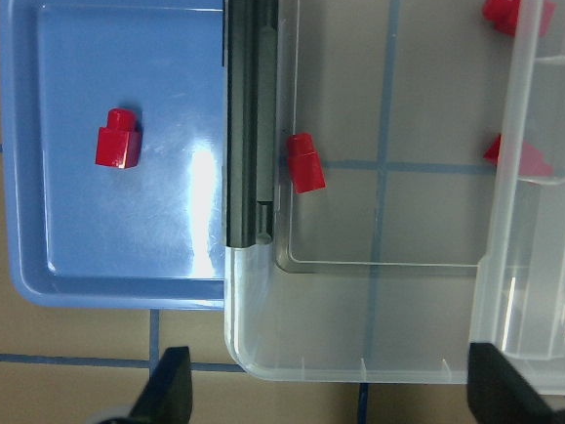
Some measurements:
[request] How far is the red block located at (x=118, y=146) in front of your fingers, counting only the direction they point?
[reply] 287 millimetres
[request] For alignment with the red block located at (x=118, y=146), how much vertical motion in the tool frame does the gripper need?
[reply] 69 millimetres up
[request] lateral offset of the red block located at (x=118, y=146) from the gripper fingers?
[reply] 183 millimetres to the left
